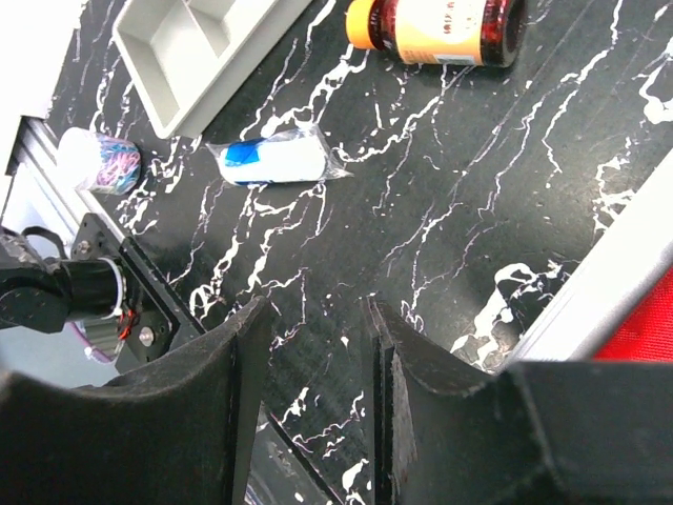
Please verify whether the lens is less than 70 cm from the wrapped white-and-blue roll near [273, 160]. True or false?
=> true
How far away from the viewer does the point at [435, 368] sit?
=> 7.9 cm
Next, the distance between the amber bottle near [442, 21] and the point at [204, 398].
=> 22.0 cm
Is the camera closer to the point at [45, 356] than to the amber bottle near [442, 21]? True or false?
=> false
